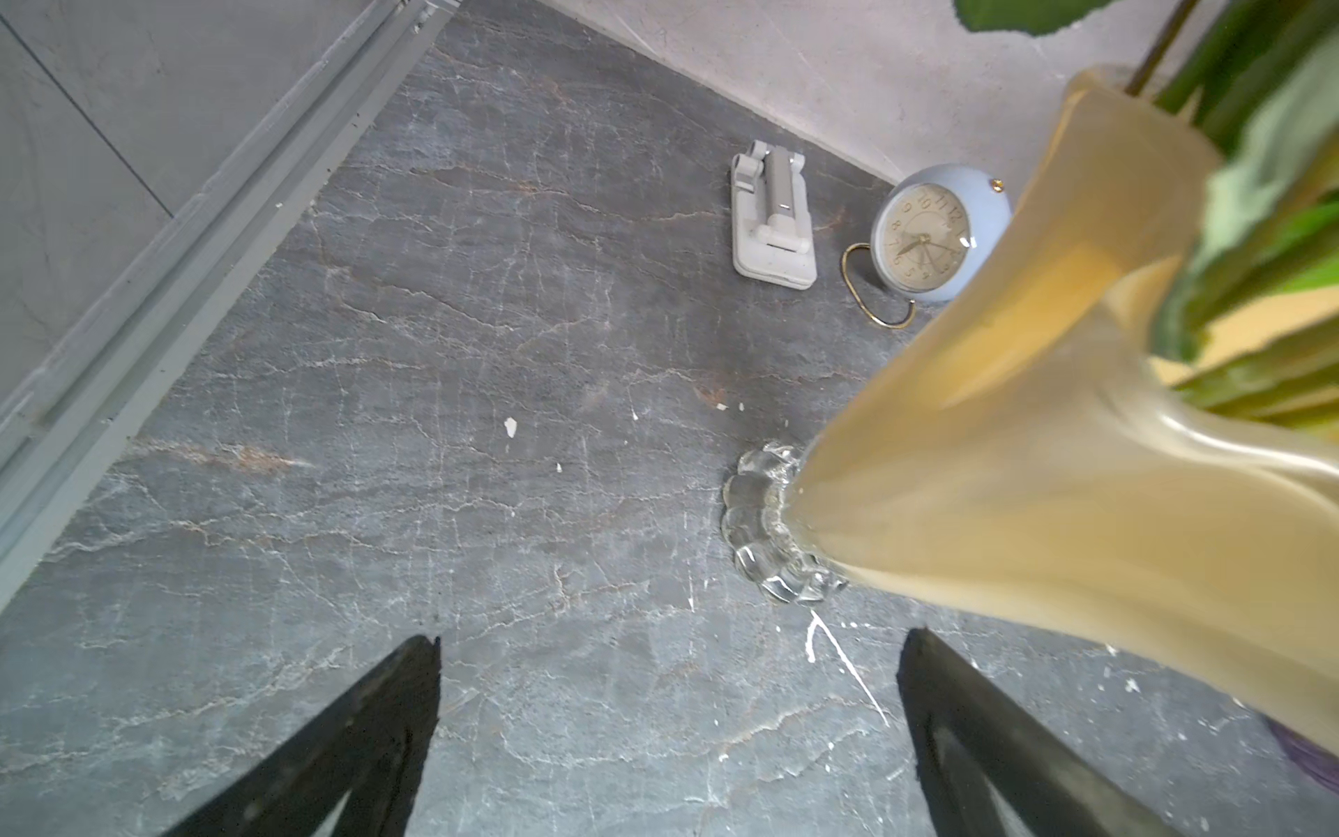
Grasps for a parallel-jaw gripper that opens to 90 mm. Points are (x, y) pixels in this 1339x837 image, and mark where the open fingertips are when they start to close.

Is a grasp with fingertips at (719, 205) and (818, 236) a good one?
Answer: Yes

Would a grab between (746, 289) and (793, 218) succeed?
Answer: No

